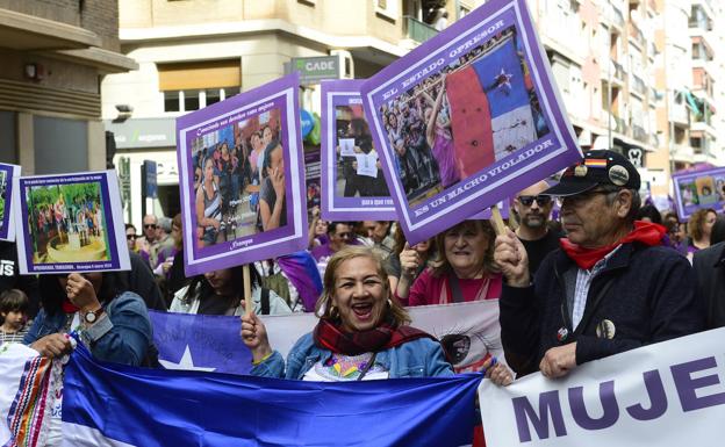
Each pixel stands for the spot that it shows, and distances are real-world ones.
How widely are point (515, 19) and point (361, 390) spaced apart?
1.47 meters

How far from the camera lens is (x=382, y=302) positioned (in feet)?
14.6

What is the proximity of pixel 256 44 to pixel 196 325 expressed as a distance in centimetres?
2032

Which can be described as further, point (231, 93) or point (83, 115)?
point (231, 93)

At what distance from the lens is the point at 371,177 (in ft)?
22.2

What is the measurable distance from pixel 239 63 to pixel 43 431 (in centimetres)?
2186

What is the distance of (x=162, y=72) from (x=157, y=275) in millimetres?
16772

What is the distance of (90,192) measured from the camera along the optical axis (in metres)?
5.46

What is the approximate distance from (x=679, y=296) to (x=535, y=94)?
0.88m

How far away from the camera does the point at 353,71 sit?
28.8 m

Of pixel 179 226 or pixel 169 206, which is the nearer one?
pixel 179 226

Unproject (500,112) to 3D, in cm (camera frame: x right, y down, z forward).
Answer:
(50, -40, 424)

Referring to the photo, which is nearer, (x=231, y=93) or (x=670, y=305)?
(x=670, y=305)

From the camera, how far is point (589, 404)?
12.9 feet

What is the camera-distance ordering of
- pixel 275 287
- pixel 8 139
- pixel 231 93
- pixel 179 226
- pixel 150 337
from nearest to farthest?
pixel 150 337 → pixel 275 287 → pixel 179 226 → pixel 8 139 → pixel 231 93

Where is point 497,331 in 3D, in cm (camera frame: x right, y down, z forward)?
(63, 50, 547)

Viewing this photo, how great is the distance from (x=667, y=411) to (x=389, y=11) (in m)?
26.8

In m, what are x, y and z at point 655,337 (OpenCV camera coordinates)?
(0.95, 0.37, 3.80)

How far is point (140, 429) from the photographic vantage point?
497 cm

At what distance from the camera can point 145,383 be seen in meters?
4.97

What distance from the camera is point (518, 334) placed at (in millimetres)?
4012

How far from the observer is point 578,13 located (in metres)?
49.9

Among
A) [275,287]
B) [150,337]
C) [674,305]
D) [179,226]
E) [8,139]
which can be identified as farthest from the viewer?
[8,139]
